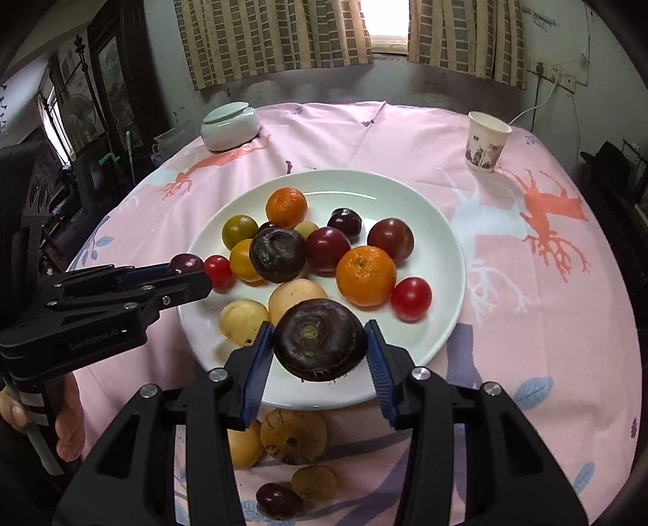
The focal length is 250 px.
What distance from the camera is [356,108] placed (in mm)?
509

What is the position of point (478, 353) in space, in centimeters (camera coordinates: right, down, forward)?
(12.3, 6.9, 15.7)

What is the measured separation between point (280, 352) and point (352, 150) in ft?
1.21

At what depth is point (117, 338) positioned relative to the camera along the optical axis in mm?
74

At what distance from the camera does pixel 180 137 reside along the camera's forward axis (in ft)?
2.96

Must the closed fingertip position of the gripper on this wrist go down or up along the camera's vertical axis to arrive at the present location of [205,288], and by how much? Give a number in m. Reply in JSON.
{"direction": "up", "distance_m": 0.021}

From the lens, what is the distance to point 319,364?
99mm

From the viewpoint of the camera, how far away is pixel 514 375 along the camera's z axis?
135mm

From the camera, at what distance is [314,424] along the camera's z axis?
12.7cm

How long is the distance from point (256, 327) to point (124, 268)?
109mm

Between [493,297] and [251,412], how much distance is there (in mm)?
212

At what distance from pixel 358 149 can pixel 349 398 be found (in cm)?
37.6

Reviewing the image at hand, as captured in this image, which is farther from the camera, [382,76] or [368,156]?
[382,76]

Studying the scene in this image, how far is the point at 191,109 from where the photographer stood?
45.60 inches

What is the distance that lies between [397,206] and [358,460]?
23.6 cm

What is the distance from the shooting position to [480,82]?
2.095ft

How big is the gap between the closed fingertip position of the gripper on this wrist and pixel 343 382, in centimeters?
5.2

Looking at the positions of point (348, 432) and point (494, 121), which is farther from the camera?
point (494, 121)

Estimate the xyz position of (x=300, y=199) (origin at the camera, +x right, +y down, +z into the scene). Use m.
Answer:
(-0.021, -0.066, 0.249)

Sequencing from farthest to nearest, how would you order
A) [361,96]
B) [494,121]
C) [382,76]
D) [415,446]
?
[361,96] → [382,76] → [494,121] → [415,446]

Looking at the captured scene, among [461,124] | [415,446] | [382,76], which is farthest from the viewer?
[382,76]

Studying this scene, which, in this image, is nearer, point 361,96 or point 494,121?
point 494,121

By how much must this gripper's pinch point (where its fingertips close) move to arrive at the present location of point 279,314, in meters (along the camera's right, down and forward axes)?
(-0.031, 0.000, 0.046)

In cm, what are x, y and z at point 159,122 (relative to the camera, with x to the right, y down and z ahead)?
(-106.2, -93.4, 118.8)

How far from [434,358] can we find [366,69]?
3.585 feet

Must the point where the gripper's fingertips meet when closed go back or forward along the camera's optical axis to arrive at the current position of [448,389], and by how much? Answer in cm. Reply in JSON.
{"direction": "back", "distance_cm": 6.5}

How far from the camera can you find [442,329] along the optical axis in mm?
150
